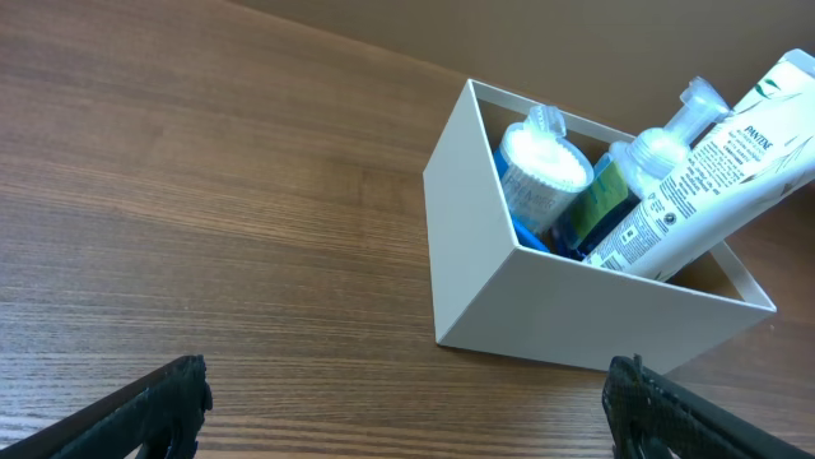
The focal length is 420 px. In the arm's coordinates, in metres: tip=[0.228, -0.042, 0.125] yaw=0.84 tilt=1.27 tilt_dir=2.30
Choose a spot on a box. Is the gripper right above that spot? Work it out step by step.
Box: at (527, 305)
Going straight down, the gripper lands: below the picture
Gap right in the picture ≈ 0.102 m
Gap up in the picture ≈ 0.096 m
Picture right, in the arm's axes = (cos(yaw), sin(yaw)) = (cos(0.84), sin(0.84)) = (0.667, 0.745)
Picture up, in the arm's axes = (-sin(yaw), cos(yaw)) = (-0.745, 0.667)
Move = gap right × picture right + gap up × picture up = 0.102 × (0.667, 0.745) + 0.096 × (-0.745, 0.667) = (-0.003, 0.140) m
New position = tip + move = (0.228, -0.042) + (-0.003, 0.140) = (0.225, 0.098) m
Length of the move = √((-0.003)² + 0.140²) = 0.140 m
Lined up (within 0.02 m)? 0.140 ≥ 0.02, so no
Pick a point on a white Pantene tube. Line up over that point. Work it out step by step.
White Pantene tube: at (748, 165)
Going straight down, the gripper lands: below the picture
Gap right in the picture ≈ 0.197 m
Gap up in the picture ≈ 0.150 m
Picture right, in the arm's axes = (cos(yaw), sin(yaw)) = (cos(0.84), sin(0.84)) = (0.667, 0.745)
Picture up, in the arm's axes = (-sin(yaw), cos(yaw)) = (-0.745, 0.667)
Move = gap right × picture right + gap up × picture up = 0.197 × (0.667, 0.745) + 0.150 × (-0.745, 0.667) = (0.020, 0.247) m
New position = tip + move = (0.228, -0.042) + (0.020, 0.247) = (0.248, 0.205) m
Length of the move = √(0.020² + 0.247²) = 0.248 m
Lined up before the move (within 0.02 m)? 0.248 ≥ 0.02, so no
